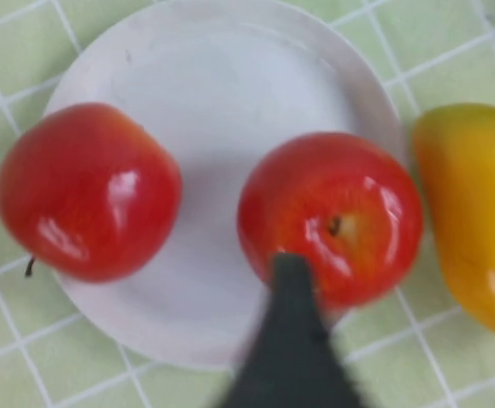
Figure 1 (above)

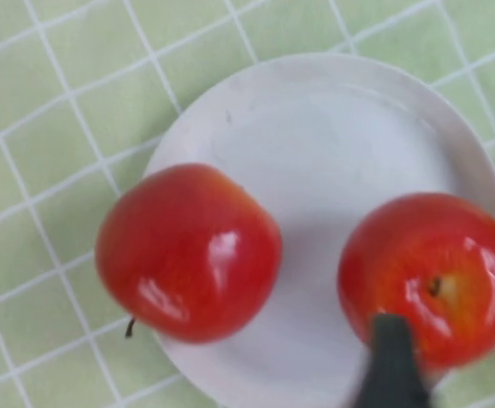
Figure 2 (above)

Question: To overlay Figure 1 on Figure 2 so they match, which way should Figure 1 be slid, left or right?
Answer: right

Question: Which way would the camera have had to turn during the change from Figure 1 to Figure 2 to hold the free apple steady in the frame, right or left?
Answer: right

